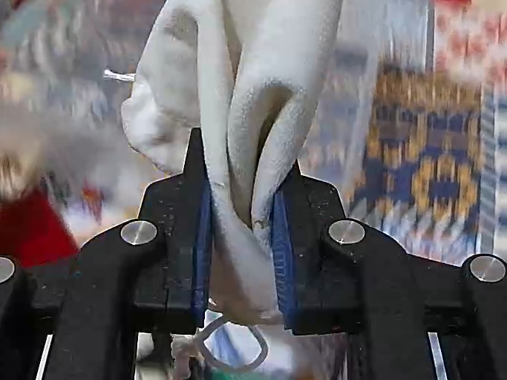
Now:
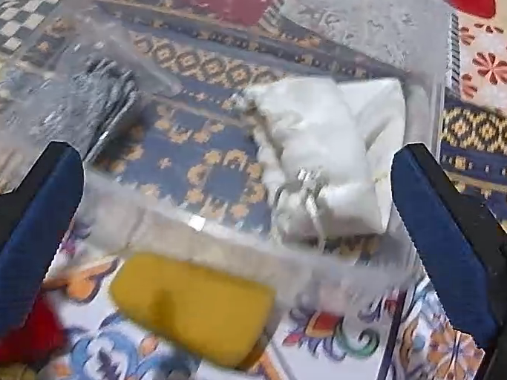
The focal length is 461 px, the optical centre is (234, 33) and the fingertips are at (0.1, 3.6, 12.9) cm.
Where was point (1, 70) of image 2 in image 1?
[35, 88]
